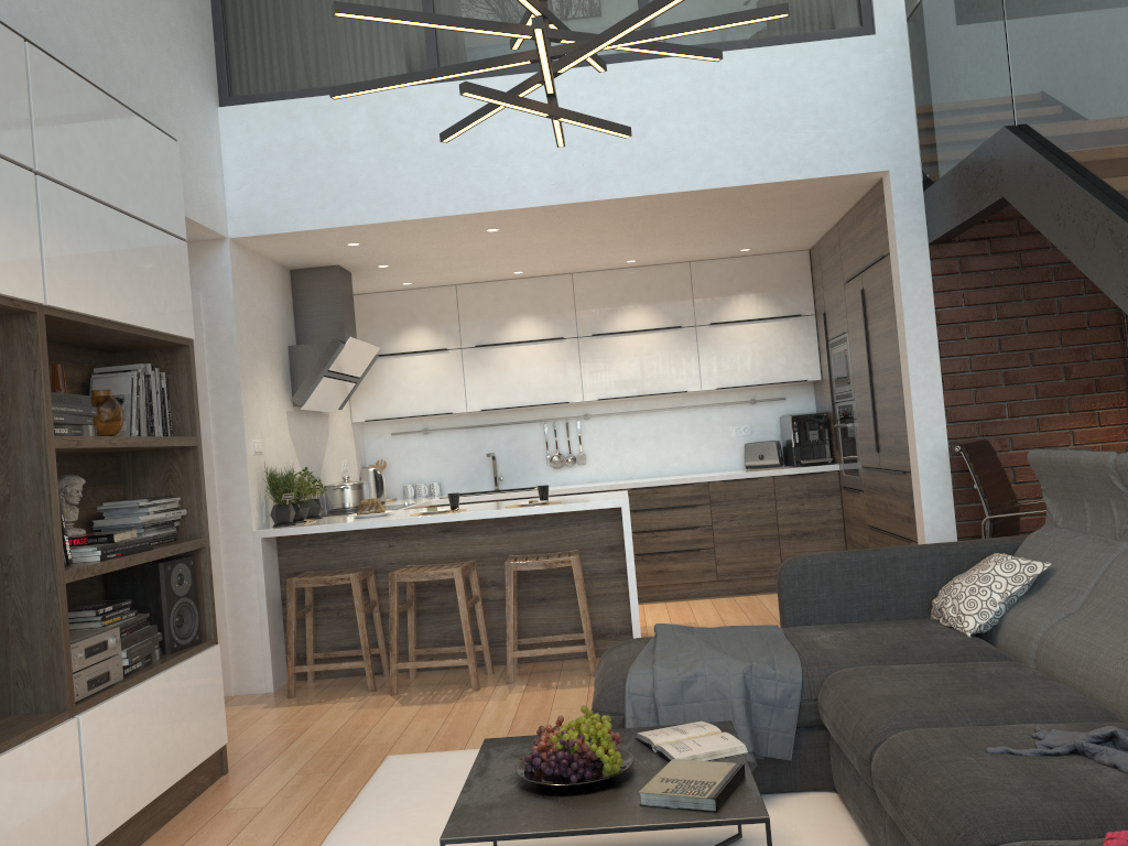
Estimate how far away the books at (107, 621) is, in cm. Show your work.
Opposite edges: (69, 628), (137, 613)
Actual span ≈ 23.8 cm
Apparent span = √((137 − 69)² + (628 − 613)²) = 70 px
Focal length ≈ 980 px
Distance from the camera = focal length × actual span / apparent span = 980 × 23.8 / 70 = 333.2 cm
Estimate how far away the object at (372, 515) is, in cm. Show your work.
Opposite edges: (348, 515), (396, 514)
Actual span ≈ 26.9 cm
Apparent span = √((396 − 348)² + (515 − 514)²) = 48 px
Distance from the camera = focal length × actual span / apparent span = 980 × 26.9 / 48 = 549.2 cm
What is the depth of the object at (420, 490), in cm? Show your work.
Opposite edges: (402, 493), (441, 489)
Actual span ≈ 29.3 cm
Apparent span = √((441 − 402)² + (493 − 489)²) = 39 px
Distance from the camera = focal length × actual span / apparent span = 980 × 29.3 / 39 = 736.3 cm
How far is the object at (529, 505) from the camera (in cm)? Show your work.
Opposite edges: (505, 505), (560, 502)
Actual span ≈ 29.5 cm
Apparent span = √((560 − 505)² + (505 − 502)²) = 55 px
Distance from the camera = focal length × actual span / apparent span = 980 × 29.5 / 55 = 525.6 cm
